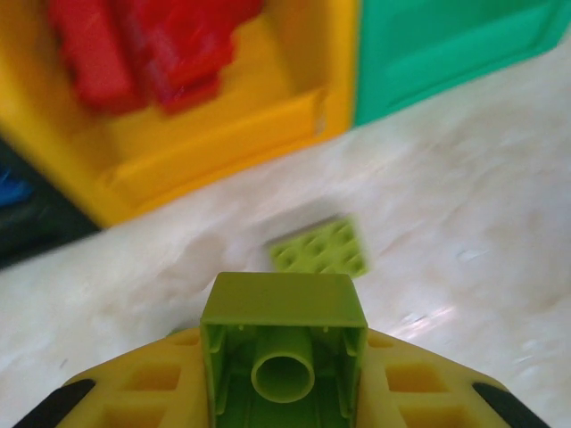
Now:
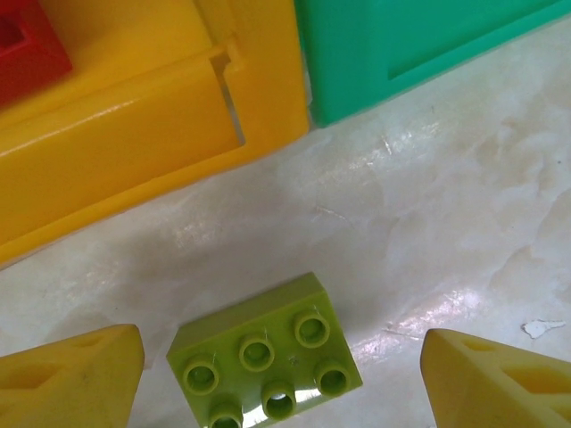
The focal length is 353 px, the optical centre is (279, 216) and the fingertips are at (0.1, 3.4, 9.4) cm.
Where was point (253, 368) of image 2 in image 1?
[313, 256]
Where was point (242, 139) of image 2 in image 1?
[320, 129]
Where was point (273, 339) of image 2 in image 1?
[323, 242]
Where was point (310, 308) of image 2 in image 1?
[344, 226]
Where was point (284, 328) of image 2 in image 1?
[329, 236]
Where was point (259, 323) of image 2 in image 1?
[316, 233]
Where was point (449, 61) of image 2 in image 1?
[418, 98]
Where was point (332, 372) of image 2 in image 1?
[353, 263]
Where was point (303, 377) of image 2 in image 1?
[338, 265]
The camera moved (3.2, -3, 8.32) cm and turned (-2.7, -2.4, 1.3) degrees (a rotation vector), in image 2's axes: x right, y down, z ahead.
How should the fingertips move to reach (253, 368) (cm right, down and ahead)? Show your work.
In image 1: (313, 256)
Lens distortion: small
Corrected for the turn = (313, 256) rotated by (2.7, 2.4, -1.3) degrees = (329, 238)
Disparity in y = 238 − 368 = -130 px
Pixels from centre = 238 − 216 = 22 px
Depth = (focal length × move down − pixels from centre × move ahead) ÷ disparity = (353 × (-3) − 22 × 8.32) ÷ (-130) = (-1059 − 183.04) ÷ (-130) = -1242.04 ÷ (-130) = 9.6 cm
Right of the camera = (x − centre x) × depth ÷ focal length = (253 − 279) × 9.6 ÷ 353 = -0.7 cm
Down from the camera = (y − centre y) × depth ÷ focal length = (368 − 216) × 9.6 ÷ 353 = 4.1 cm
Offset = (right, down, depth) − fingertips = (-0.7, 4.1, 9.6) − (0.1, 3.4, 9.4) = (-0.8, 0.7, 0.2) cm
Between the fingers? yes
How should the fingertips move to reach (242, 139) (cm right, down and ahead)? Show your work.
In image 1: (320, 129)
Lens distortion: small
Corrected for the turn = (320, 129) rotated by (2.7, 2.4, -1.3) degrees = (333, 109)
Disparity in x = 333 − 242 = 91 px
Pixels from centre = 333 − 279 = 54 px
Depth = (focal length × move right − pixels from centre × move ahead) ÷ disparity = (353 × 3.2 − 54 × 8.32) ÷ 91 = (1129.6 − 449.28) ÷ 91 = 680.32 ÷ 91 = 7.5 cm
Right of the camera = (x − centre x) × depth ÷ focal length = (242 − 279) × 7.5 ÷ 353 = -0.8 cm
Down from the camera = (y − centre y) × depth ÷ focal length = (139 − 216) × 7.5 ÷ 353 = -1.6 cm
Offset = (right, down, depth) − fingertips = (-0.8, -1.6, 7.5) − (0.1, 3.4, 9.4) = (-0.9, -5.0, -1.9) cm
Between the fingers? no
